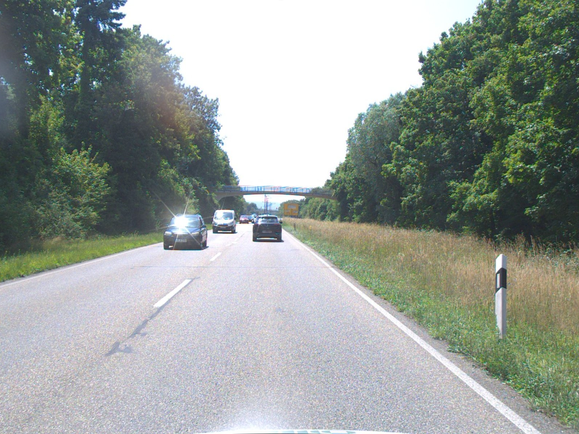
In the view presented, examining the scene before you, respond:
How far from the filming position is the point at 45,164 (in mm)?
34842

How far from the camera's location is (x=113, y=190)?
39.6 metres

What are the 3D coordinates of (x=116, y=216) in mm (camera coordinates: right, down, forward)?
(-11148, -43, 37505)

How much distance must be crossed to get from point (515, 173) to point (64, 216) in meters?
21.8

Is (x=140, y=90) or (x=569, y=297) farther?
(x=140, y=90)

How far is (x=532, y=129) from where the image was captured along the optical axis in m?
22.9

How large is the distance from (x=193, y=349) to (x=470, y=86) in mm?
41525

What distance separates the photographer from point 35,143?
31.4 metres

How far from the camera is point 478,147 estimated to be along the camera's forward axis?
1799 inches

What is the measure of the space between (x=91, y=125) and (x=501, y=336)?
4385 centimetres

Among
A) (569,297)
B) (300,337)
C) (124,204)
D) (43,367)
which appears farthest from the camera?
(124,204)

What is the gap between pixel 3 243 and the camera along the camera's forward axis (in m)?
21.2

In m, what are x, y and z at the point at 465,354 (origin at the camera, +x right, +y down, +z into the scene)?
(1.99, 1.49, 6.67)

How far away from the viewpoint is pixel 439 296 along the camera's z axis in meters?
11.8

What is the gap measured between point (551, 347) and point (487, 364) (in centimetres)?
123

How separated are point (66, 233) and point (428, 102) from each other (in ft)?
101

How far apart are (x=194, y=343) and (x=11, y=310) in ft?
12.8

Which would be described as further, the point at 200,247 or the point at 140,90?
the point at 140,90

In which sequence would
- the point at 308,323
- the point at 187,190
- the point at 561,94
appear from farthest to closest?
1. the point at 187,190
2. the point at 561,94
3. the point at 308,323

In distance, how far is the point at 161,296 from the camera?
1097 centimetres

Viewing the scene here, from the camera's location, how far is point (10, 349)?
258 inches

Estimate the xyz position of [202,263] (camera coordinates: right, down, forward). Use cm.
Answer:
(-279, 141, 1854)
